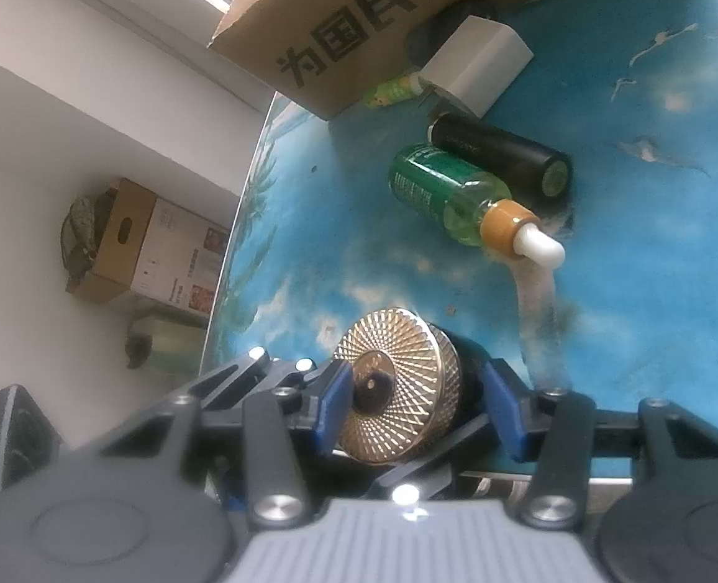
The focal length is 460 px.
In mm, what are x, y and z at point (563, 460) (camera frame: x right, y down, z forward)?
(34, 29, 69)

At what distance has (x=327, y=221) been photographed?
0.31m

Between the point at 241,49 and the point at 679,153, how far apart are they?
272 millimetres

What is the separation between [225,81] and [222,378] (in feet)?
4.14

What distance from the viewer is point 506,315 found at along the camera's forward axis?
18.4 cm

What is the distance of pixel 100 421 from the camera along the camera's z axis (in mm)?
1495

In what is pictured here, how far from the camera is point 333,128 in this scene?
0.34 metres

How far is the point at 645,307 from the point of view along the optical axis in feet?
0.46

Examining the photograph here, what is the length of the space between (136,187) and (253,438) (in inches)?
55.15

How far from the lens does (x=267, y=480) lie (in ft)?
0.22

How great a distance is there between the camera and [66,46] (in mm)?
906

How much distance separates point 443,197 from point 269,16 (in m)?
0.17

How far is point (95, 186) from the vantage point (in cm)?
131.4

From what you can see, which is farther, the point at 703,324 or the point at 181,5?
the point at 181,5

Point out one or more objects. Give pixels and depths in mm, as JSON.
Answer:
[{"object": "jar", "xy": [402, 387], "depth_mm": 138}]

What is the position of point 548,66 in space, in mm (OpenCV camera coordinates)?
(96, -118, 205)

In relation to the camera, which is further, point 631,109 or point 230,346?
point 230,346

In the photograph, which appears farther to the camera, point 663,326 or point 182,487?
point 663,326
